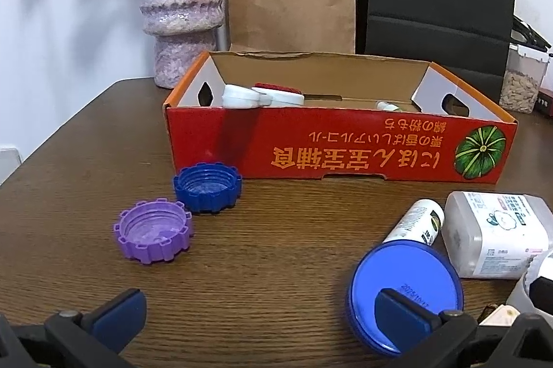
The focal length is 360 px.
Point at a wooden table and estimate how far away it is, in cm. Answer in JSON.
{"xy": [263, 248], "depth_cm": 24.6}
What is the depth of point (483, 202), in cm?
21.7
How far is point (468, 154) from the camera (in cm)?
29.4
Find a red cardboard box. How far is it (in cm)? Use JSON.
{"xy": [340, 142], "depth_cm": 29.1}
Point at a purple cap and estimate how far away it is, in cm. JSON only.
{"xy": [153, 230], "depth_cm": 24.1}
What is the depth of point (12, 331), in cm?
7.2
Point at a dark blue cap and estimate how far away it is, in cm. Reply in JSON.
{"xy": [207, 188], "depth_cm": 28.1}
